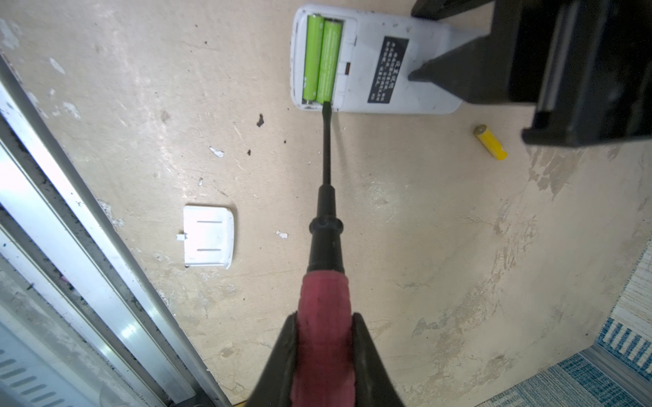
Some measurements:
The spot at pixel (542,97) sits 7 cm from the camera.
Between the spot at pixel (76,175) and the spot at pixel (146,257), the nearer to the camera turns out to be the spot at pixel (76,175).
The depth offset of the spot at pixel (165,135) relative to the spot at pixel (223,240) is -4 cm.
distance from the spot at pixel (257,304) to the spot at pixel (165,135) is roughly 16 cm
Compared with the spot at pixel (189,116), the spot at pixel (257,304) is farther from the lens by 7 cm.
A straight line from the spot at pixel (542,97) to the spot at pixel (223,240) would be 19 cm long.
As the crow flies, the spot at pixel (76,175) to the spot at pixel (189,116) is 8 cm.
